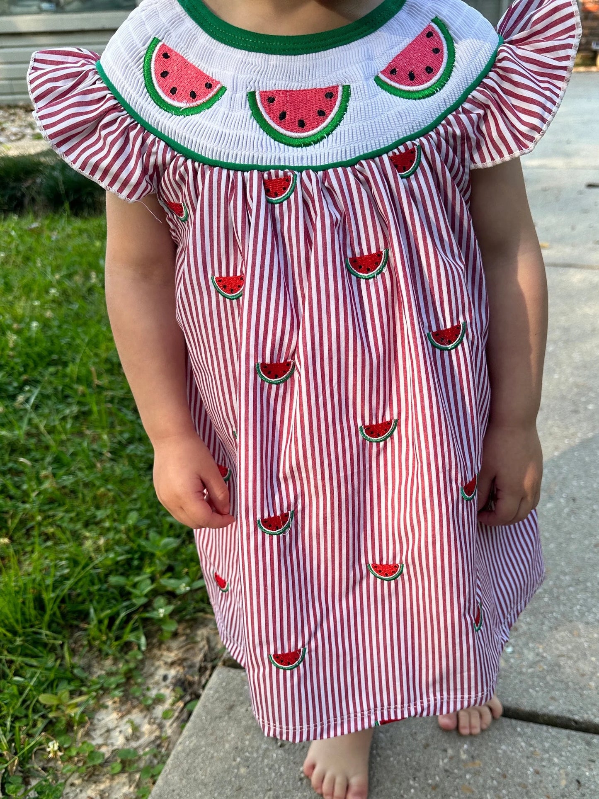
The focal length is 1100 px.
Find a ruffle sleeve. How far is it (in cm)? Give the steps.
Location: (93, 124)
Edges: (33, 54), (152, 193)
Size in pixels = sqrt((152 - 33)^2 + (193 - 54)^2) = 183 px
True size ≈ 10.0 cm
Distance = focal length * true size / size in pixels = 1100 * 10.0 / 183 = 60.1 cm
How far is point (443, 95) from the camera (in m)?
0.60
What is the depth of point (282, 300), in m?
0.60
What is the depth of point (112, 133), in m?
0.60
